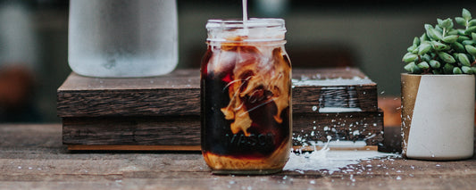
Would the glass jar near [246, 97] make it through a 13 centimetres-wide passage? yes
What length does the reclaimed wood plank near [191, 130] have? Tell me briefly. around 30.7 centimetres
How wide is the white ceramic pot near [438, 116] from the gripper's point of view? Tell me briefly. Around 6.5 centimetres, I'd say.
What's the span of the dark wood block near [188, 95] along its longest direction? Tell me briefly. Probably 30.4 centimetres.
which is larger the glass jar near [246, 97] or the wooden box near [180, 111]
Tell me briefly. The wooden box comes out bigger.
The dark wood block near [188, 95] and the wooden box near [180, 111]: distance? Tell me briefly. Close to 1.7 centimetres.
